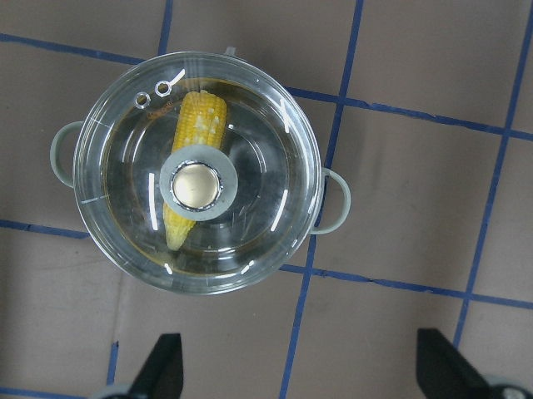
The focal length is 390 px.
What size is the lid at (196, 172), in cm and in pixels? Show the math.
True span ≈ 24.3 cm
Edge pixels: (74, 172), (320, 172)
Span in pixels = 320 − 74 = 246 px
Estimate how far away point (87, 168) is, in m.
0.38
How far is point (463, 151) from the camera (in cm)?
53.2
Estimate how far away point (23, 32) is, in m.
0.48
